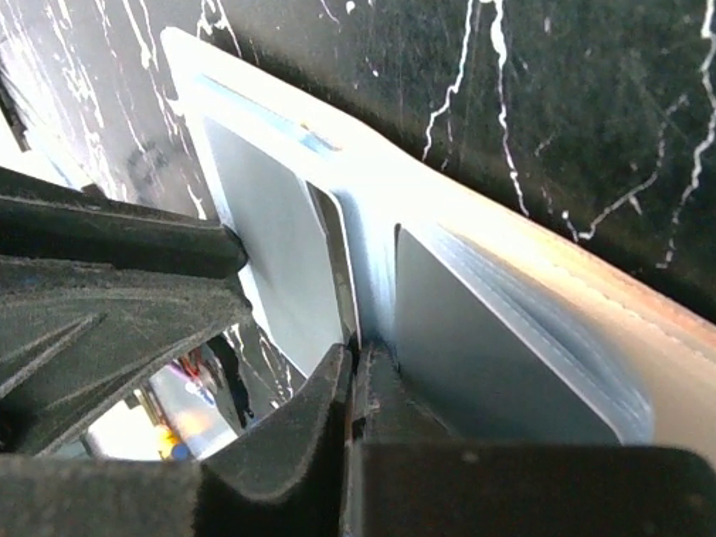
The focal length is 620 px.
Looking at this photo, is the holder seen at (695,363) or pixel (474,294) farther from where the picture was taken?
pixel (474,294)
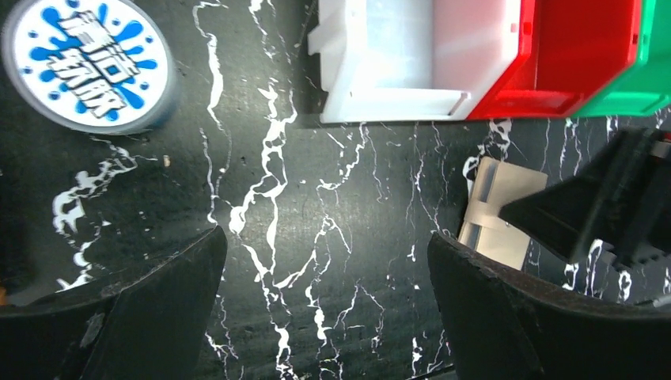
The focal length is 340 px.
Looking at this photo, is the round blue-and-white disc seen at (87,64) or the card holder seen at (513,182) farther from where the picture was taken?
card holder
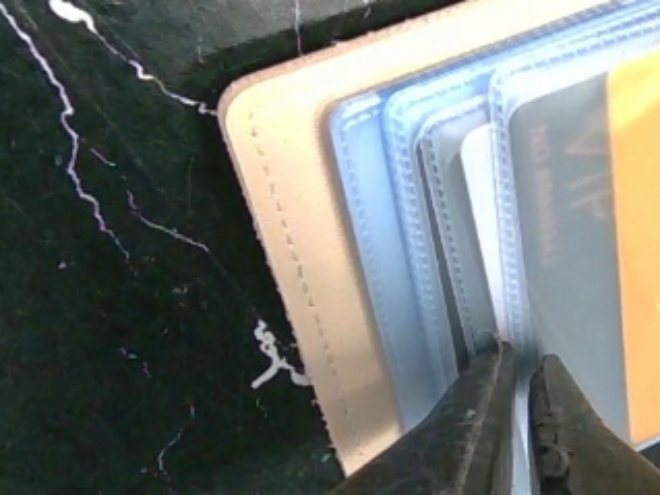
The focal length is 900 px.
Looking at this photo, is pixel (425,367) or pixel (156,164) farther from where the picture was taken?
pixel (425,367)
